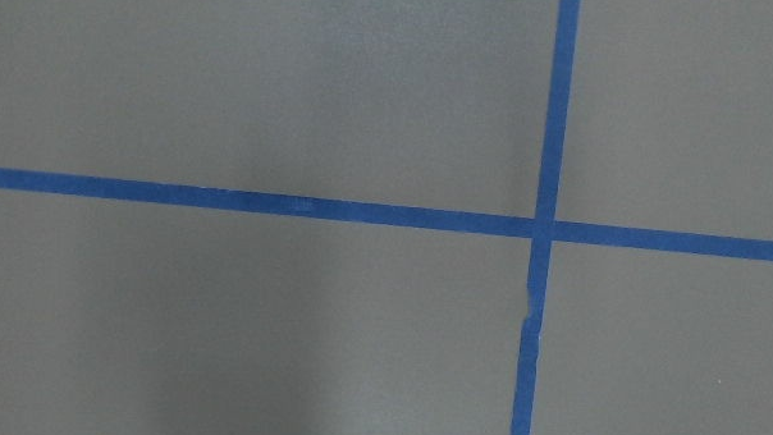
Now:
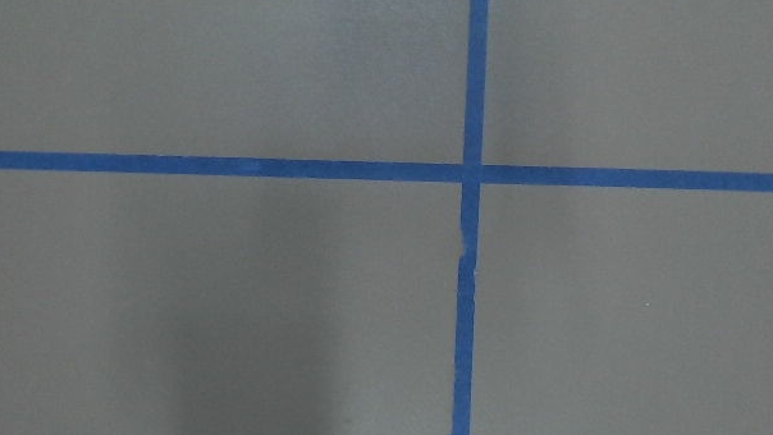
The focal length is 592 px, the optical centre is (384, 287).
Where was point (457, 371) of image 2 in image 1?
out of view
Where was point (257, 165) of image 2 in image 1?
[309, 206]
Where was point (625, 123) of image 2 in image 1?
[713, 184]
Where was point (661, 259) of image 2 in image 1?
[739, 333]
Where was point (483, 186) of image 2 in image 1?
[554, 243]
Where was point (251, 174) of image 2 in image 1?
[302, 216]
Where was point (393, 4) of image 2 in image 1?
[470, 36]
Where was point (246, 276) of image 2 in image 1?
[290, 327]
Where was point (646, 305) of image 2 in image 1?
[720, 381]
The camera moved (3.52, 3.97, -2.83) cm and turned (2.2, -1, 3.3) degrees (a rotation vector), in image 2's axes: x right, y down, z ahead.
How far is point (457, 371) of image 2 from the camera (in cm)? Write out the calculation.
In image 1: out of view, so can't triangulate
Depth by eye ≈ 32.5 cm
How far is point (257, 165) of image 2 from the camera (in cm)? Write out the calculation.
In image 1: (309, 206)
Lens distortion: small
Corrected for the turn = (309, 206) rotated by (-2.2, 1, -3.3) degrees = (316, 233)
Shift in y = 233 − 165 = 68 px
Pixels from centre = 233 − 287 = -54 px
Depth = (focal length × move down − pixels from centre × move ahead) / shift = (592 × 3.97 − (-54) × (-2.83)) / 68 = (2350.24 − 152.82) / 68 = 2197.42 / 68 = 32.3 cm
